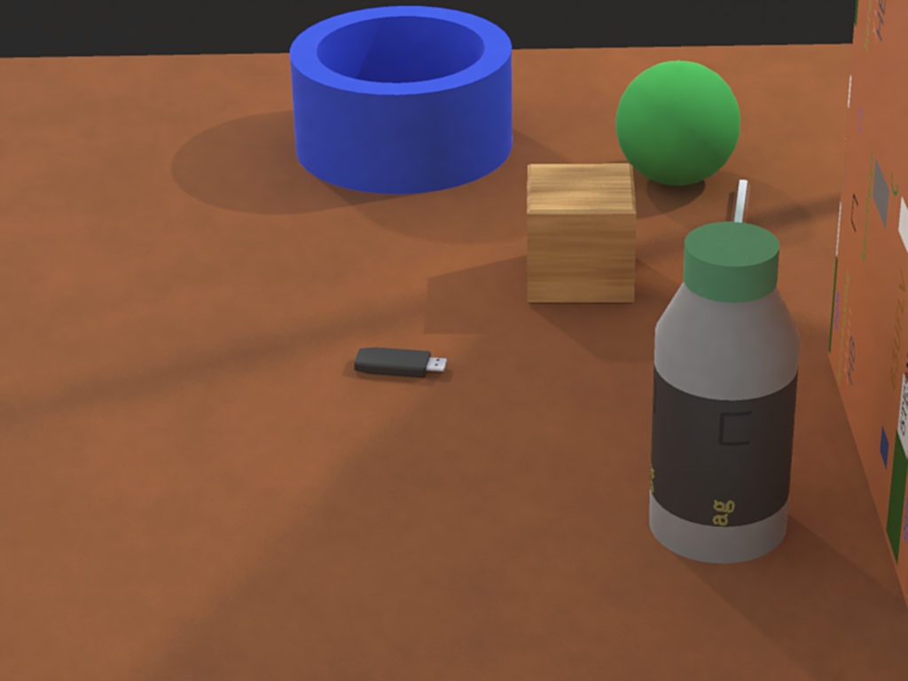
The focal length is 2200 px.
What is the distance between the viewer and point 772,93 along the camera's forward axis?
105.4cm

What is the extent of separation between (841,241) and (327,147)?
0.859 ft

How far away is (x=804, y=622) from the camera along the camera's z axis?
705mm

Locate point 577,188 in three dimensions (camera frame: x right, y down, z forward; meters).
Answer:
(0.049, -0.061, 0.877)

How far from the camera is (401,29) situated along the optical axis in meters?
1.024

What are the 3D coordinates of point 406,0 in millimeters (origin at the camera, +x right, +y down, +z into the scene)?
(-32, -228, 1469)

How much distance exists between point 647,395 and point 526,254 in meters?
0.119

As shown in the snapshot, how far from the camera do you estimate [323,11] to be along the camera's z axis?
147.3 cm

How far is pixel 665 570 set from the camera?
0.730m

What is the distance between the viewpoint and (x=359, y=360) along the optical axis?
84.0 centimetres

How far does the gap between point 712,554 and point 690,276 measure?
0.099 meters

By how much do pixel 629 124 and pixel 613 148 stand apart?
57mm

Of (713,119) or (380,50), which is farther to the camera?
(380,50)

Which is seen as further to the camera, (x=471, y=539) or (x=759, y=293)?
(x=471, y=539)

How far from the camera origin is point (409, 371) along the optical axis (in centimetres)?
83.5

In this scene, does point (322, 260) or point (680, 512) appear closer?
point (680, 512)

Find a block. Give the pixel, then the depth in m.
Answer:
(581, 233), 0.866 m

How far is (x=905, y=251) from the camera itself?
2.290 ft
